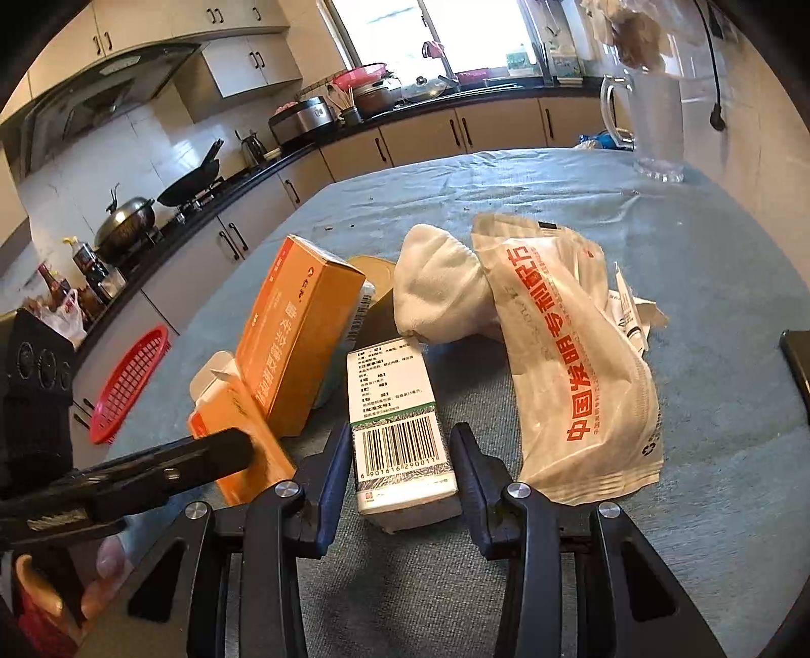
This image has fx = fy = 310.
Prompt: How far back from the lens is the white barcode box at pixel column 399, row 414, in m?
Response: ~0.11 m

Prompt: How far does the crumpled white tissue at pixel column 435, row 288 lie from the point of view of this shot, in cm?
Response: ~13 cm

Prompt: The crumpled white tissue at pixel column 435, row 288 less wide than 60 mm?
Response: yep

